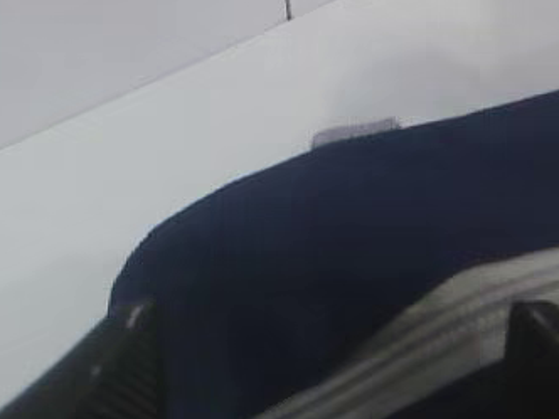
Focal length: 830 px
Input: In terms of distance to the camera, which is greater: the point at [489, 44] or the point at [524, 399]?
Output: point at [489, 44]
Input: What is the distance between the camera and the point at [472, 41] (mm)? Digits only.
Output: 505
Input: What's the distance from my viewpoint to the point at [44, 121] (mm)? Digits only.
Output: 513
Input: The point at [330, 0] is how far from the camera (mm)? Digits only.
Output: 560
